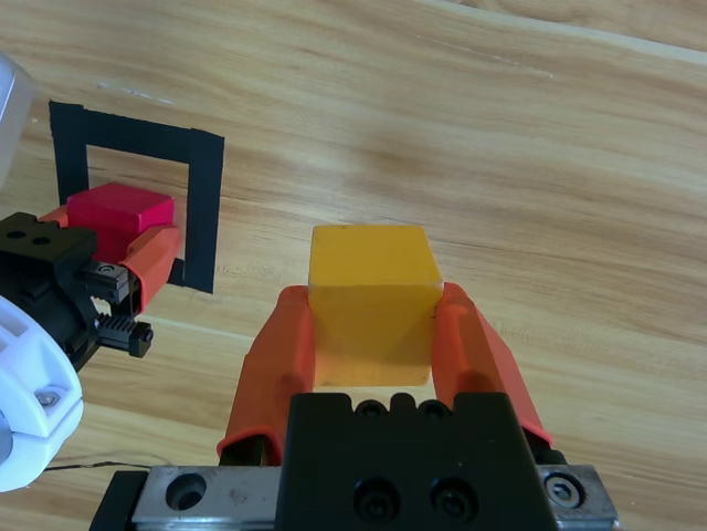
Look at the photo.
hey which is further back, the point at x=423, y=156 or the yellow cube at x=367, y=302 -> point at x=423, y=156
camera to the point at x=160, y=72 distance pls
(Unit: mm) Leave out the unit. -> 234
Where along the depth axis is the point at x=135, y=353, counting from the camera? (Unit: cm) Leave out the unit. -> 19.9
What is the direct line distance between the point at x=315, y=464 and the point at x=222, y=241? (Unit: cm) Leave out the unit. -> 22.3
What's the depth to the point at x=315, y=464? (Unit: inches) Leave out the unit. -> 2.7
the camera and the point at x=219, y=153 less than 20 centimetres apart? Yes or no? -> No
